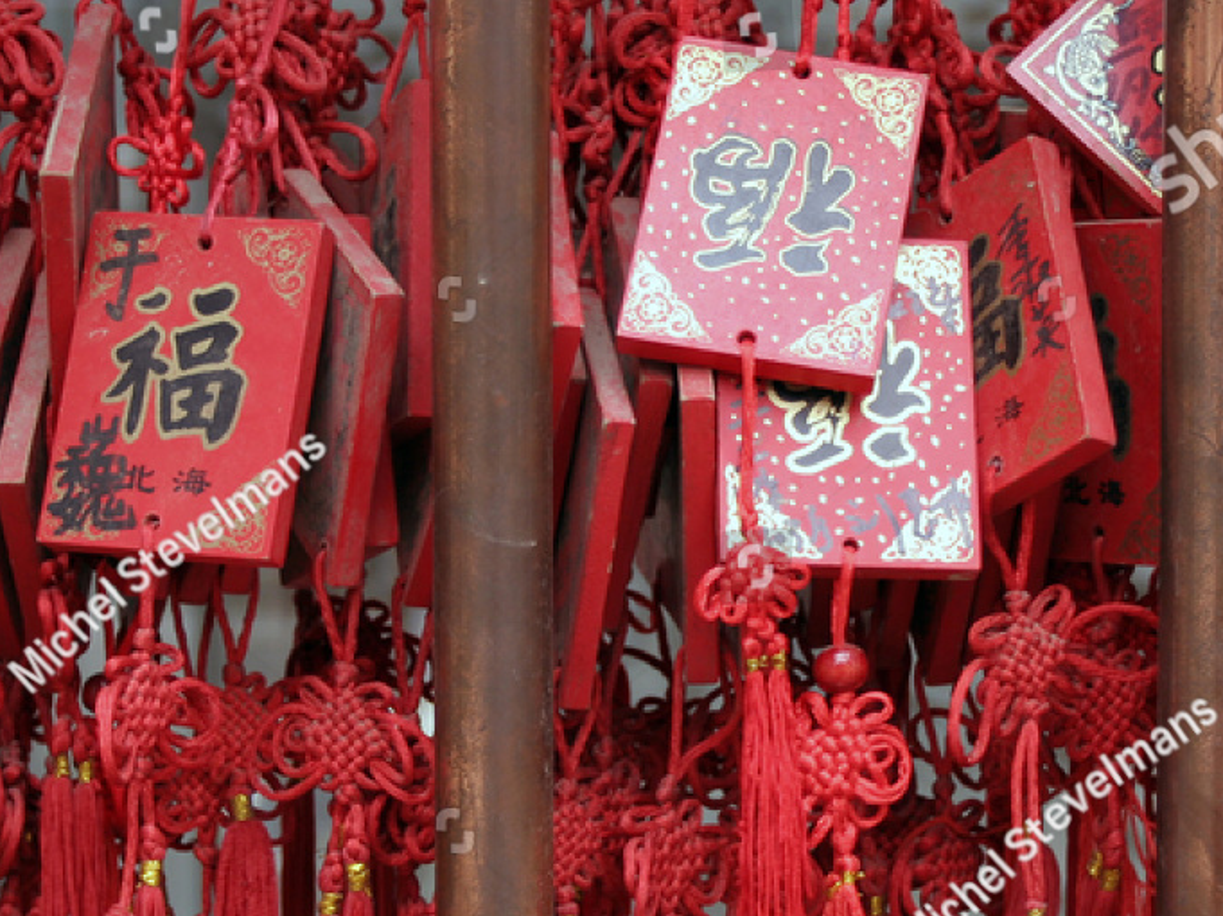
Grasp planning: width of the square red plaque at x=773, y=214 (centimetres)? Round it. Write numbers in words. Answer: six centimetres
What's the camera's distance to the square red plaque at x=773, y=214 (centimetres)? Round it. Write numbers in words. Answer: sixty centimetres
